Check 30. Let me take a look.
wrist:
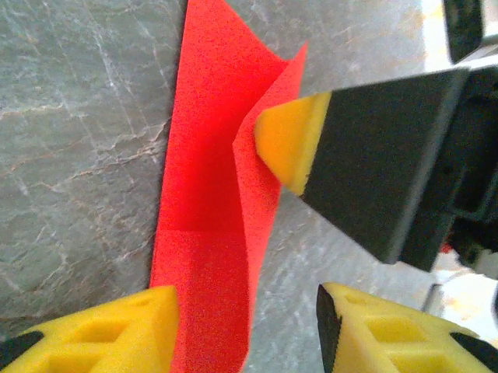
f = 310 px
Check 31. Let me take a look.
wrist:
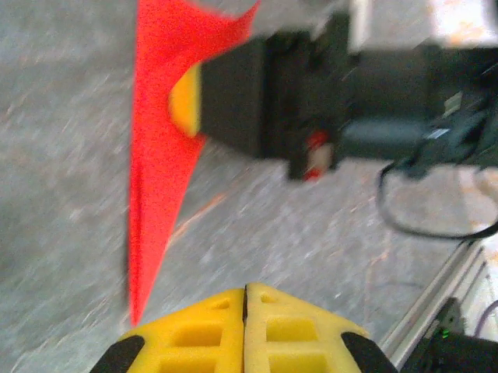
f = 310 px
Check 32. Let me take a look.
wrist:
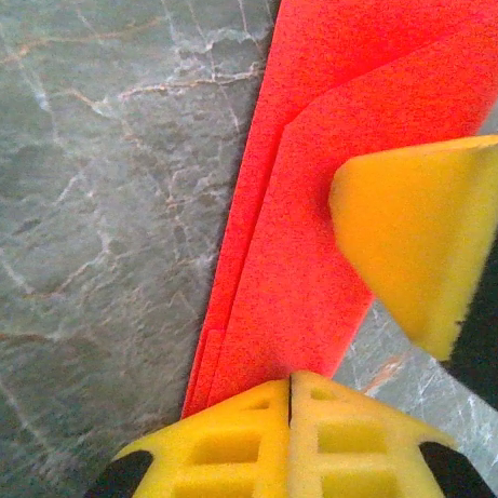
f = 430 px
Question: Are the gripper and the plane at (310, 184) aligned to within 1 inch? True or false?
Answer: False.

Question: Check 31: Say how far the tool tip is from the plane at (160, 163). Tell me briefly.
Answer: 4.2 inches in a straight line.

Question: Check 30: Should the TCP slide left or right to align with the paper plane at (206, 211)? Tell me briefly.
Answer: From what I can see, left.

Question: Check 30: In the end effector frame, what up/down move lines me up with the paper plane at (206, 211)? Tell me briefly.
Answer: 0.3 inches up relative to the gripper axis.

